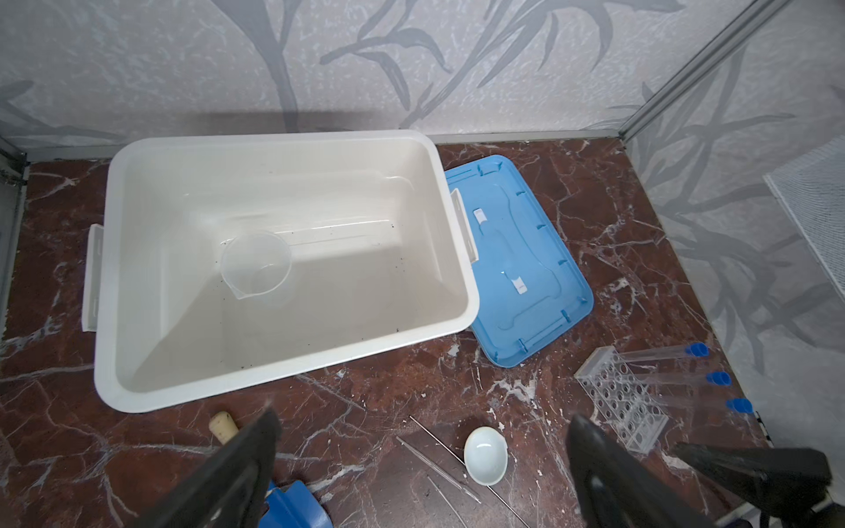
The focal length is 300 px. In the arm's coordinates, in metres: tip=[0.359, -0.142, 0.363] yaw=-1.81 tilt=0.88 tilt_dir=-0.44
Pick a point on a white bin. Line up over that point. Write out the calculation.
White bin: pixel (350, 193)
Spot straight below the gripper: (359, 404)
Offset right in the image ~ -0.034 m
Offset up in the image ~ 0.259 m
Image right, in the arm's axes = (cos(yaw), sin(yaw)) = (cos(-1.81), sin(-1.81)) = (-0.237, -0.972)
Image up, in the arm's axes = (-sin(yaw), cos(yaw)) = (0.972, -0.237)
Move = offset right * image right + offset up * image up = -0.034 * (-0.237, -0.972) + 0.259 * (0.972, -0.237) = (0.260, -0.028) m
Target = tip + move = (0.359, -0.142) + (0.260, -0.028) = (0.619, -0.170) m
Length of the move = sqrt(0.260**2 + (-0.028)**2) = 0.262 m
Lined up before moving (within 0.02 m)? 0.262 >= 0.02, so no
